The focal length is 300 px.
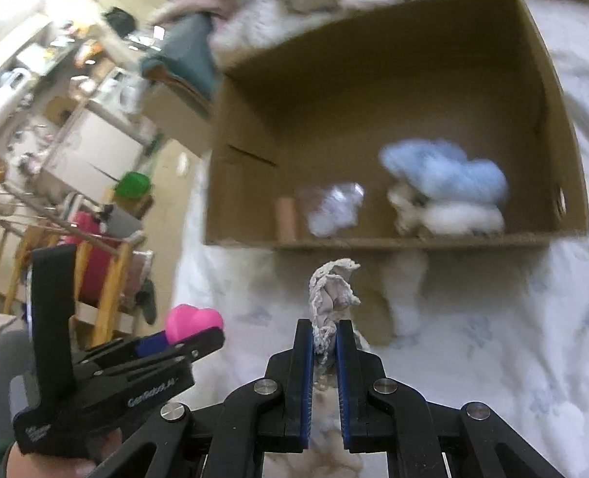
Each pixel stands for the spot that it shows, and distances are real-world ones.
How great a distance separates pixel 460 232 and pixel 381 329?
10.3 cm

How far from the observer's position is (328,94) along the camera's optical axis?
31.4 centimetres

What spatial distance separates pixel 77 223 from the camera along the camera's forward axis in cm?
165.6

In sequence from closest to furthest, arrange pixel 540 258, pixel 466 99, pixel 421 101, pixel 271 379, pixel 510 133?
pixel 271 379 < pixel 540 258 < pixel 510 133 < pixel 466 99 < pixel 421 101

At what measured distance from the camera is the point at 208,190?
0.263 meters

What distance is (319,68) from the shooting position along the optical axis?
0.870 ft

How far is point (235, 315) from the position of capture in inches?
12.54

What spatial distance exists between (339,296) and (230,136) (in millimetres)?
225

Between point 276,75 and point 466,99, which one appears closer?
point 466,99

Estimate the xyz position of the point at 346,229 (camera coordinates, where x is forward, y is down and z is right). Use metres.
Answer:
(0.281, -0.010, 0.049)

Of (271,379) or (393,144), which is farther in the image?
(393,144)

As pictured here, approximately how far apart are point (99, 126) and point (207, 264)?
2.699m

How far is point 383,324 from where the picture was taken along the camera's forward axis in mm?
228

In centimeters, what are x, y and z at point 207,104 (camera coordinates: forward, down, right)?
(62.2, -30.9, -20.5)

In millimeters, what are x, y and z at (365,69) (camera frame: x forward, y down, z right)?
(262, -172, 67)

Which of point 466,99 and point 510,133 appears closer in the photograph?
point 510,133

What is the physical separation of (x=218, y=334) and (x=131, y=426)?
0.113 metres

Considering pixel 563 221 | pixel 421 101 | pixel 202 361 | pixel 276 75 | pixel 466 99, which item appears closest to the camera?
pixel 563 221

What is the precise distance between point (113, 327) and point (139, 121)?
1.007 metres

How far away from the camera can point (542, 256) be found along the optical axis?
0.174 metres

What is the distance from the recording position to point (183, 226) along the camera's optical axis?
1.460 m

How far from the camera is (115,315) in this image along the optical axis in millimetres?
1318

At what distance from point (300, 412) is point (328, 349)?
0.042 m
